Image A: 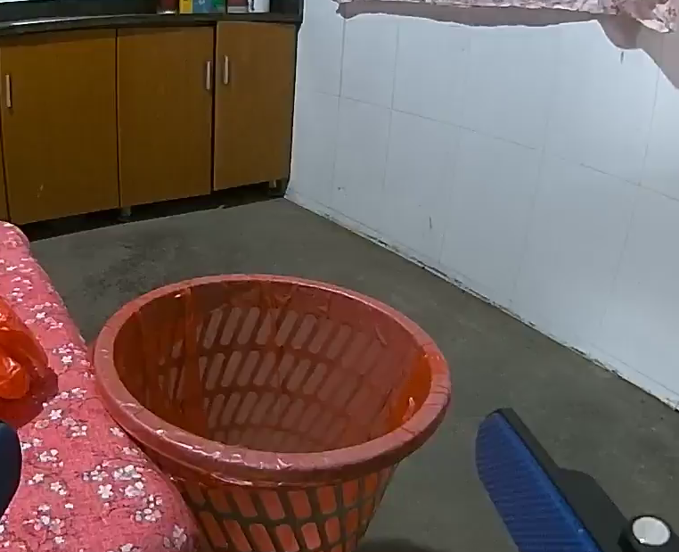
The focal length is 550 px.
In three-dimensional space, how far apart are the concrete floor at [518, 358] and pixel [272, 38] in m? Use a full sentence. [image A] The vector from the concrete floor at [518, 358] to pixel [272, 38] has a length of 1.46 m.
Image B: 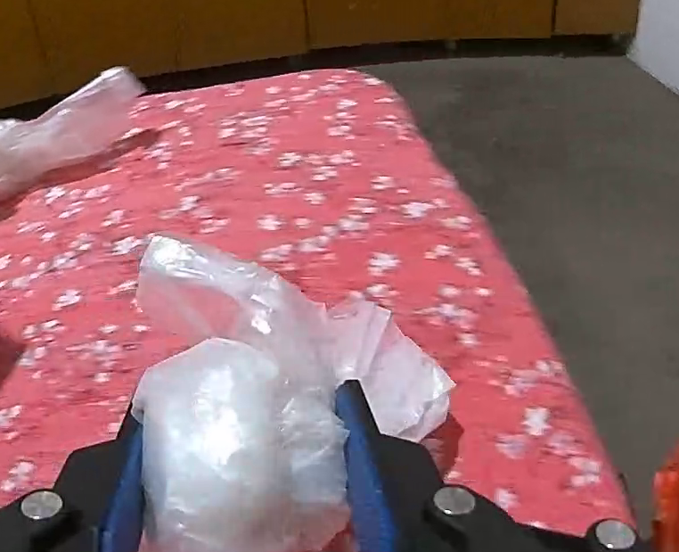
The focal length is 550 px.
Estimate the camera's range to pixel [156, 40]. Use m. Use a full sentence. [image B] The distance from the camera to pixel [156, 40] is 1.34 m.
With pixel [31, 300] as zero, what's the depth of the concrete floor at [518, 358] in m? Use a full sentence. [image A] The depth of the concrete floor at [518, 358] exceeds that of pixel [31, 300] by 0.92 m.
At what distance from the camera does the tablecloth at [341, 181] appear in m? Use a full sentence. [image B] The tablecloth at [341, 181] lies at roughly 0.26 m from the camera.
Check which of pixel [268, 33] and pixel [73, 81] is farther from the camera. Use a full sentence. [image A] Looking at pixel [268, 33] and pixel [73, 81], the one further back is pixel [268, 33].
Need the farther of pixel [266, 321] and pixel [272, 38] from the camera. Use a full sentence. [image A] Comparing how far pixel [266, 321] and pixel [272, 38] are from the camera, the farther is pixel [272, 38].
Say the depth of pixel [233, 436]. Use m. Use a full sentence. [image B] Pixel [233, 436] has a depth from the camera of 0.10 m.
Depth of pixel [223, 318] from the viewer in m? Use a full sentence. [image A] The distance from the camera to pixel [223, 318] is 0.53 m.
